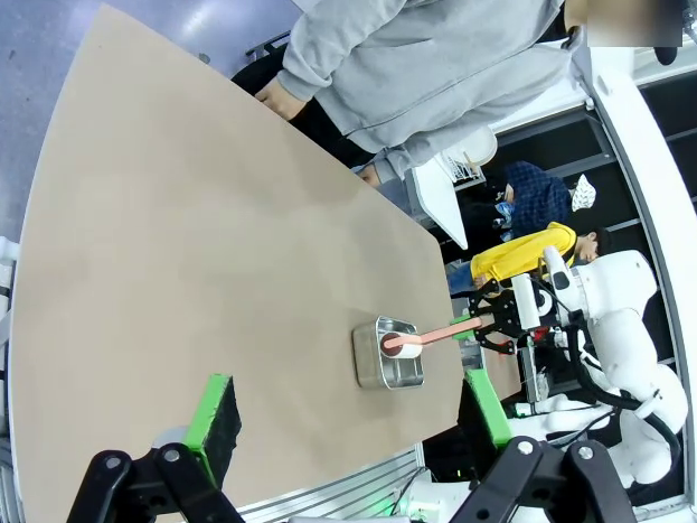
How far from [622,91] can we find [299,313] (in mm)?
5102

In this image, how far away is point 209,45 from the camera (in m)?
1.816

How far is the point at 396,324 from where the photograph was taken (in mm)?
712

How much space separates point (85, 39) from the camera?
1.149ft

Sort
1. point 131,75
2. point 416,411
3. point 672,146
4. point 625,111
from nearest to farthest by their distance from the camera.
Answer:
point 131,75 → point 416,411 → point 672,146 → point 625,111

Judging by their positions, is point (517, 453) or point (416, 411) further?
point (416, 411)

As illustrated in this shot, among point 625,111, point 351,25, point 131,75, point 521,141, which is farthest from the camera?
point 521,141

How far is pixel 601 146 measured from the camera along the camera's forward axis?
416.0 centimetres

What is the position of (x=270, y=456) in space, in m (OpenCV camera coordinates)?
(-0.093, 0.233, 0.442)

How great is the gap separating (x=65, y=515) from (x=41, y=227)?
244mm

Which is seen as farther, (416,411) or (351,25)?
(416,411)

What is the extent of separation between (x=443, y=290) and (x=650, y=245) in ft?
12.755

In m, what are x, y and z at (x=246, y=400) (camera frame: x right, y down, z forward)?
(-0.117, 0.160, 0.441)

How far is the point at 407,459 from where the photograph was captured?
1.041 m

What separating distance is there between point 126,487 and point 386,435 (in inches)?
26.46

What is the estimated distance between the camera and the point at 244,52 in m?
2.081

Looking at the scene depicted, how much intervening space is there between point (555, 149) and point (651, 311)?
2276 millimetres

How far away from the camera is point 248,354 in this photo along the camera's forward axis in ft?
1.537

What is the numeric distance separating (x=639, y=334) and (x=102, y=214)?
0.731 meters

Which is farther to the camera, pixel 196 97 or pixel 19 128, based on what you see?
pixel 19 128

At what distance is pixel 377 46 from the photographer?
0.658 m

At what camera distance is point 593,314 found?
0.555m

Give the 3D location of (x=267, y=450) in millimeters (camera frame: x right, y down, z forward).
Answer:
(-96, 225, 443)
